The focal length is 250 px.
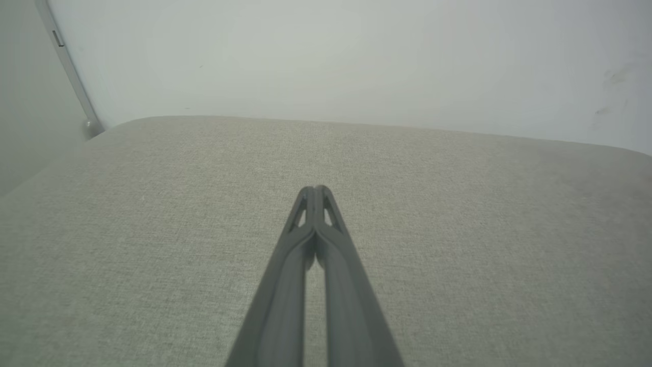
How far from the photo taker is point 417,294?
19.4 centimetres

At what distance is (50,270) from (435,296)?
31.3 cm

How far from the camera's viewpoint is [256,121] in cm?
47.4

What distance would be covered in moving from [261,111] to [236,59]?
13.8 cm

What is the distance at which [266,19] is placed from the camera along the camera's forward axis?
0.555 metres

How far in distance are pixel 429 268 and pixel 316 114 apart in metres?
0.530

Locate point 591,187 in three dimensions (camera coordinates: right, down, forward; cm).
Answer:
(35.9, 1.9, 32.0)

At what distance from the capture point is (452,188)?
0.297m

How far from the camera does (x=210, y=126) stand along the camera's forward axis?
0.437 metres

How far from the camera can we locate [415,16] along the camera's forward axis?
1.761 feet

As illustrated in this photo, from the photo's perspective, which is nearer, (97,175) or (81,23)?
(97,175)

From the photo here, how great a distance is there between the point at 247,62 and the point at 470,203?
0.572 metres

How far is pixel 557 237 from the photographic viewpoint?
0.243 m

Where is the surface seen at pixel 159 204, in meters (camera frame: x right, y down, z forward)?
(-0.174, 0.032, 0.259)

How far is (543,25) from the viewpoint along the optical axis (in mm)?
529

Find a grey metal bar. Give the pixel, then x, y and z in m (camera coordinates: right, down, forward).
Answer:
(69, 69), at (-0.677, -0.277, 0.627)

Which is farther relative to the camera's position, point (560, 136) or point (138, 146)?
point (560, 136)

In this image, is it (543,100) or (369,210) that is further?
(543,100)
